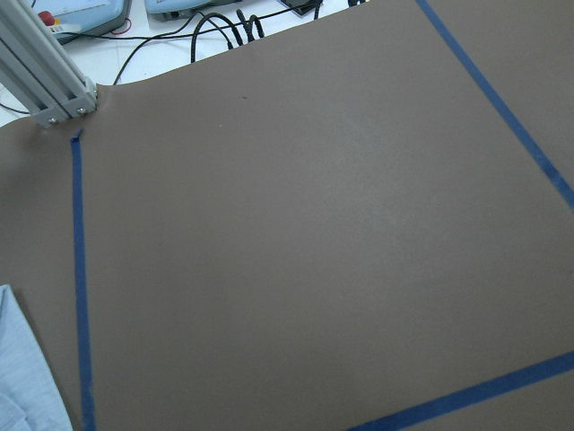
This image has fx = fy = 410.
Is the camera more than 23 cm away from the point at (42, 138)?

Yes

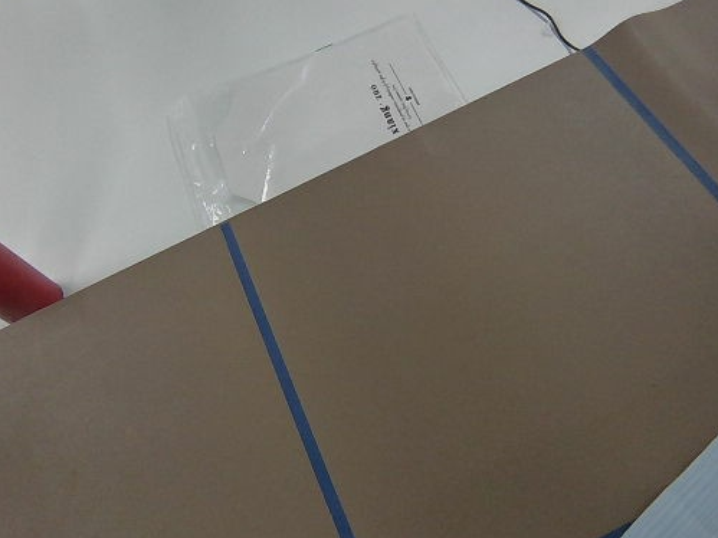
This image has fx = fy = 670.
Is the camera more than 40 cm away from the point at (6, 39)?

Yes

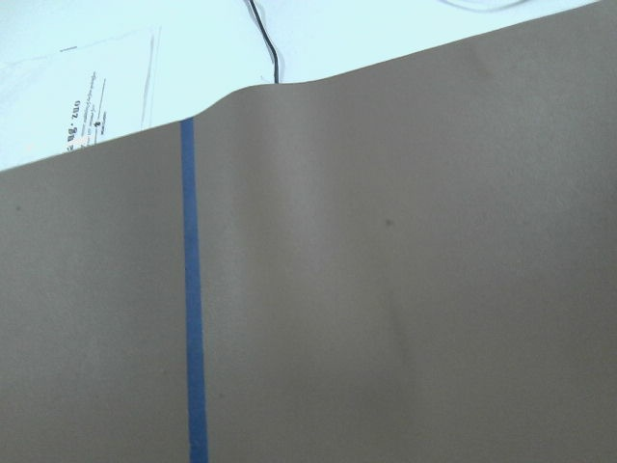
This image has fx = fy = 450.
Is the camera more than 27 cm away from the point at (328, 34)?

Yes

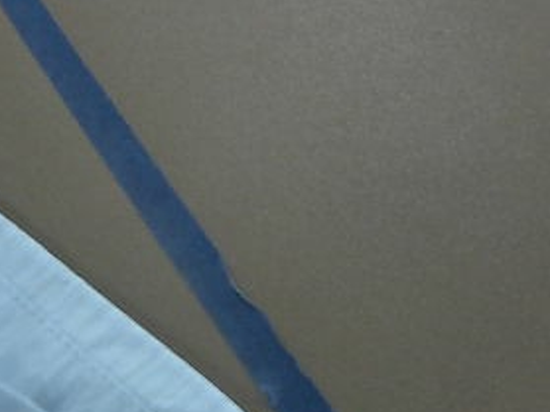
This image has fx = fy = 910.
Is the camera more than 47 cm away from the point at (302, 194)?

No

